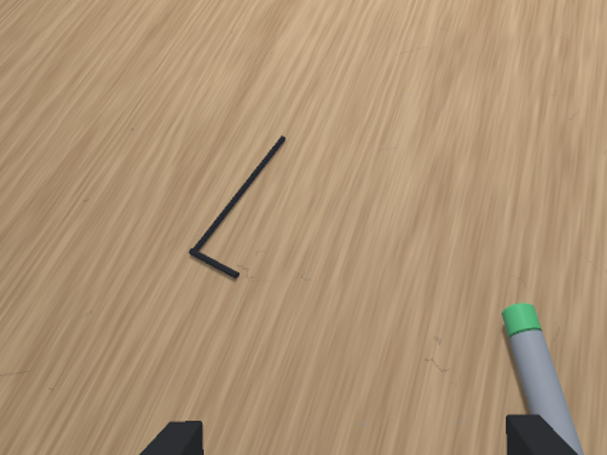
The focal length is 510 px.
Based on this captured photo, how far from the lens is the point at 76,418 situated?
217 mm

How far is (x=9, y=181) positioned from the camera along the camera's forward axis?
29.7cm

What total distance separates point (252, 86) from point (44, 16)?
19.0cm

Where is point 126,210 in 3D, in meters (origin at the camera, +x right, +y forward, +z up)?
(-0.088, 0.267, 0.009)

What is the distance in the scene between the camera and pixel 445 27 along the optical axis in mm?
284

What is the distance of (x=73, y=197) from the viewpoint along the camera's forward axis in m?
0.28

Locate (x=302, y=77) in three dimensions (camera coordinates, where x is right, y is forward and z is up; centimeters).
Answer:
(0.0, 28.8, 8.5)

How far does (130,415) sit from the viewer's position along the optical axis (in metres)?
0.21

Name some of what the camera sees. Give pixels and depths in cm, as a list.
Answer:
- marker (539, 371): 17.0 cm
- hex key (227, 210): 24.9 cm

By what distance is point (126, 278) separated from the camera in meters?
0.25

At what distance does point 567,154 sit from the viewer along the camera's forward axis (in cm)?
22.3

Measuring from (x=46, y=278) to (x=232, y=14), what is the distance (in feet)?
0.64

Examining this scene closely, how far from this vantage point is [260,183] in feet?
0.84
